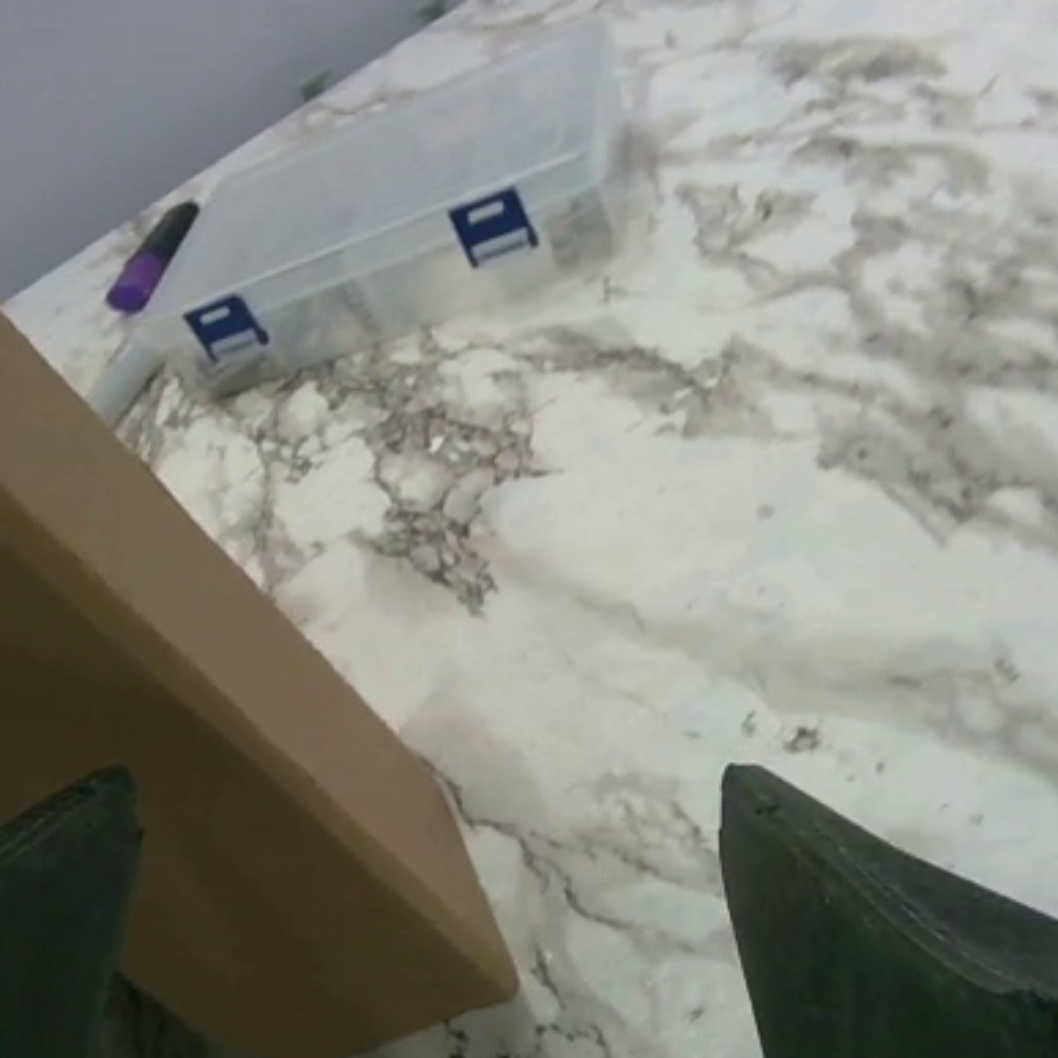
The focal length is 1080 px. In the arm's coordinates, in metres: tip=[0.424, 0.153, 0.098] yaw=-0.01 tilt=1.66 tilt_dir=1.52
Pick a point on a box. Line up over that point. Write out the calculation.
Box: pixel (477, 190)
Where the gripper would land: (610, 1045)
Offset right in the picture ~ -0.001 m
Offset up in the picture ~ 0.296 m
Picture right, in the arm's axes = (cos(yaw), sin(yaw)) = (cos(-0.01), sin(-0.01)) = (1.000, -0.010)
Picture up, in the arm's axes = (-sin(yaw), cos(yaw)) = (0.010, 1.000)
Move = offset right * picture right + offset up * picture up = -0.001 * (1.000, -0.010) + 0.296 * (0.010, 1.000) = (0.002, 0.296) m
Target = tip + move = (0.424, 0.153) + (0.002, 0.296) = (0.426, 0.449) m
Distance to move = sqrt(0.002**2 + 0.296**2) = 0.296 m
Lined up already (within 0.02 m)? 0.296 >= 0.02, so no
